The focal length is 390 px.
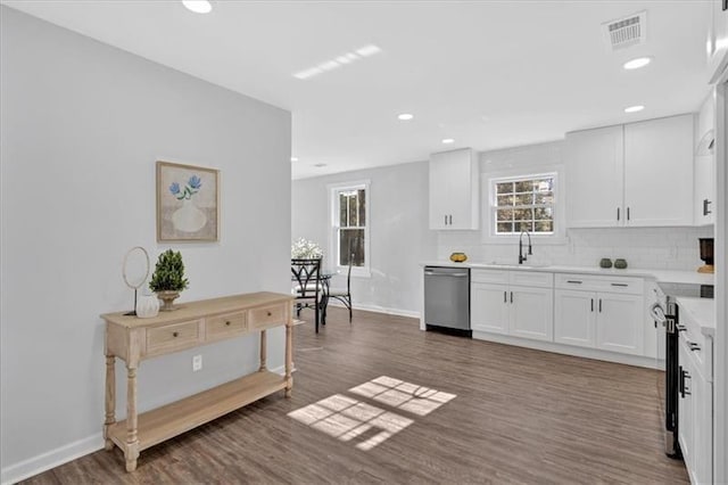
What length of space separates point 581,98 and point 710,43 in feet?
6.63

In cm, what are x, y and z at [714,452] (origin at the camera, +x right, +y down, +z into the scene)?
(139, 83, 156)

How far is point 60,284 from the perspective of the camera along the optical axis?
7.66ft

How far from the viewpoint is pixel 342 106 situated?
147 inches

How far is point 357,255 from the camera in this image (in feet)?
24.1

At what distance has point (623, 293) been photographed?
409cm

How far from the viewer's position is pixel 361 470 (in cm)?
226

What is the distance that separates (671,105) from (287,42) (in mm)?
3610

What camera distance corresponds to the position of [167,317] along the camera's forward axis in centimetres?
245

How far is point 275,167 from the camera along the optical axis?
371 centimetres

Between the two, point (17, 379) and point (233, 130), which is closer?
point (17, 379)

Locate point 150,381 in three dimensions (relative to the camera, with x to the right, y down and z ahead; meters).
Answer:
(-1.49, 0.98, 2.76)

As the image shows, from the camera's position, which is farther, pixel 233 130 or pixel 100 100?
pixel 233 130

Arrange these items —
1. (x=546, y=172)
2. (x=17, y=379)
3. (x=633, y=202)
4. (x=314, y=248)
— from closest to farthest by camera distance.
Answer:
(x=17, y=379), (x=633, y=202), (x=546, y=172), (x=314, y=248)

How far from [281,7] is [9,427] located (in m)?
2.72

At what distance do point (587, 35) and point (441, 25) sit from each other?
938 millimetres

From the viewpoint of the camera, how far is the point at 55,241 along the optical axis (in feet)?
7.58

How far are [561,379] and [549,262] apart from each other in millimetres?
1917

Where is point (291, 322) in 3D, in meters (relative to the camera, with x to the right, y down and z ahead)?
(-0.61, 0.67, 3.32)

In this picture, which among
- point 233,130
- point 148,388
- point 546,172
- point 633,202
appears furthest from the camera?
point 546,172

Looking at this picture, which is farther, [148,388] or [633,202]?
[633,202]

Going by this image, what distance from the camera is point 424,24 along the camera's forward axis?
7.64 feet

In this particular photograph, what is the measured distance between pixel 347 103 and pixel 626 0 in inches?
85.6
